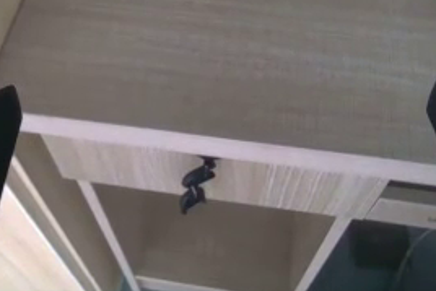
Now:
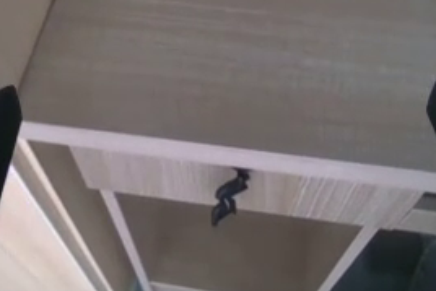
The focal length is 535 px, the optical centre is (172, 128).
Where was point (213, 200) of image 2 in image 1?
[181, 189]
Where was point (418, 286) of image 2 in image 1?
[403, 282]
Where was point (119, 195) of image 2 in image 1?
[96, 186]
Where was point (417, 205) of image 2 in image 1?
[383, 194]
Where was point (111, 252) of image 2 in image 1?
[94, 245]
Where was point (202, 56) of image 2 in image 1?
[170, 45]
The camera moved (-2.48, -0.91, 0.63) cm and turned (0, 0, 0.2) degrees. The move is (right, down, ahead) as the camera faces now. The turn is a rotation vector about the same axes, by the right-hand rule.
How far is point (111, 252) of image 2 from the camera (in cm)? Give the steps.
Same point in image 1: (94, 245)
Lens distortion: small
Corrected for the turn = (94, 245) rotated by (0, 0, -0.2) degrees = (94, 245)
Shift in x = 94 - 111 = -17 px
Pixels from centre = 94 - 172 = -78 px
Depth = (focal length × move right - pixels from centre × move ahead) / shift = (535 × (-2.48) - (-78) × 0.63) / (-17) = (-1326.8 - (-49.14)) / (-17) = -1277.66 / (-17) = 75.2 cm
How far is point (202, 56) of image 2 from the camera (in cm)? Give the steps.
Same point in image 1: (170, 45)
Lens distortion: small
Corrected for the turn = (170, 45) rotated by (0, 0, -0.2) degrees = (170, 45)
Shift in x = 170 - 202 = -32 px
Pixels from centre = 170 - 172 = -2 px
Depth = (focal length × move right - pixels from centre × move ahead) / shift = (535 × (-2.48) - (-2) × 0.63) / (-32) = (-1326.8 - (-1.26)) / (-32) = -1325.54 / (-32) = 41.4 cm
